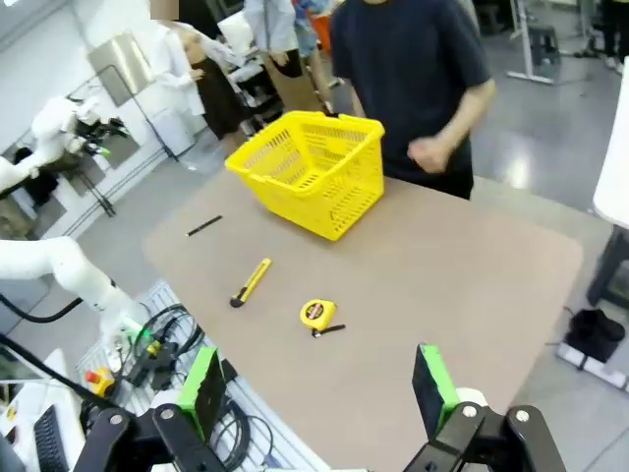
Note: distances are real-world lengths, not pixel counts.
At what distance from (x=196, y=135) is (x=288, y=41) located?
2.709 metres

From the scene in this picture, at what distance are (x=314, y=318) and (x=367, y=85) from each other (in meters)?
0.657

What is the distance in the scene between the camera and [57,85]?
9.862 ft

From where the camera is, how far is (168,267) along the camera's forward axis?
100.5 cm

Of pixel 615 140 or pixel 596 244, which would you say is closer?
pixel 615 140

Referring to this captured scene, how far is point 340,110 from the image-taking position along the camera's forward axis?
10.752ft

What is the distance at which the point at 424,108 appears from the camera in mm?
868

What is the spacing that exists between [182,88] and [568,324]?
8.531ft

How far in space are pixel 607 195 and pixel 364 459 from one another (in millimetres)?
763

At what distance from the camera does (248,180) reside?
865 millimetres

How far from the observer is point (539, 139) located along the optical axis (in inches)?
83.84

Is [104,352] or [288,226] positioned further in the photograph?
[104,352]

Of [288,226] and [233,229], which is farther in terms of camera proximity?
[233,229]

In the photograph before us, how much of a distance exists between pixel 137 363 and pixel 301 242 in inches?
24.14

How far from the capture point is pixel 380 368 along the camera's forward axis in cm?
57.3

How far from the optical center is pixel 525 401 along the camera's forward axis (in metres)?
1.161

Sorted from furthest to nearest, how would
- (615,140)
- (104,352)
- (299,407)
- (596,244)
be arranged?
1. (596,244)
2. (104,352)
3. (615,140)
4. (299,407)

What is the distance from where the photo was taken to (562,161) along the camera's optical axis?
1.910m

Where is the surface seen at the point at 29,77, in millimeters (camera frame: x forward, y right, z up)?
(2734, -3190, 1892)

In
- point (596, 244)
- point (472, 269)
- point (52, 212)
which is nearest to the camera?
point (472, 269)

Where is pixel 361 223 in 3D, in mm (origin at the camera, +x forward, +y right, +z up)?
(828, 108, 52)

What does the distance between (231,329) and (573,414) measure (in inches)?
52.07

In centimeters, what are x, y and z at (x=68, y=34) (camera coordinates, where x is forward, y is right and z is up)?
(283.3, -280.3, 240.1)
